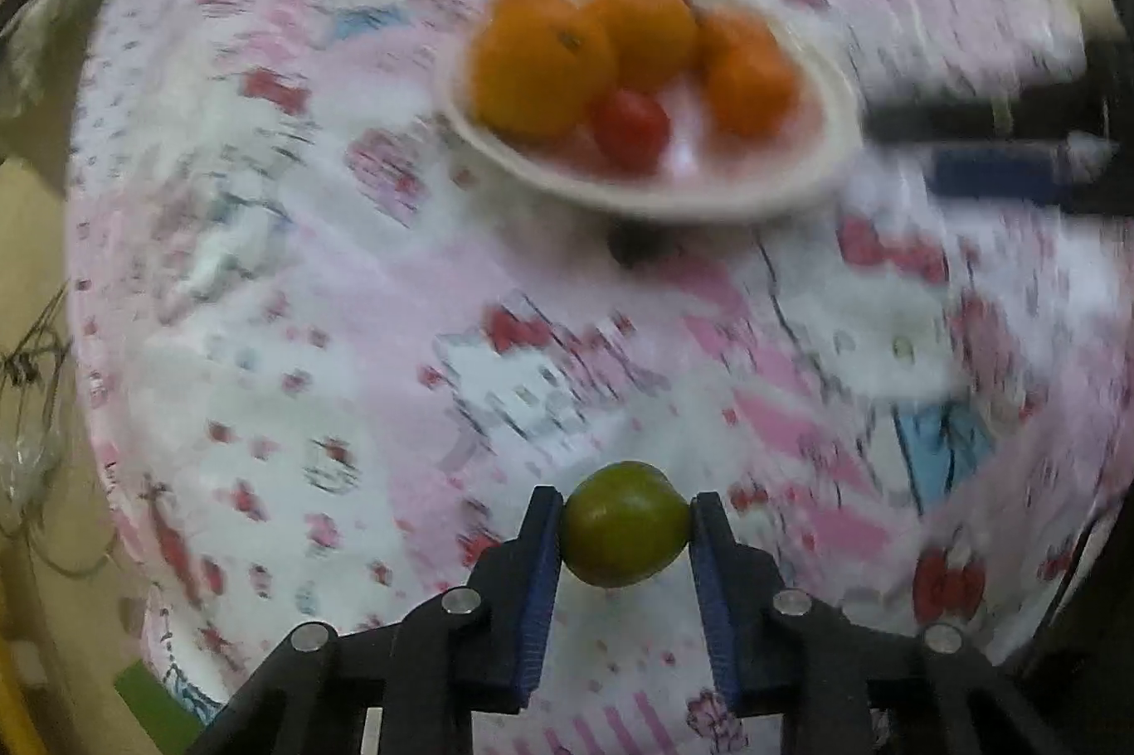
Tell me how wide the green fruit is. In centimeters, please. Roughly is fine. 3 centimetres.
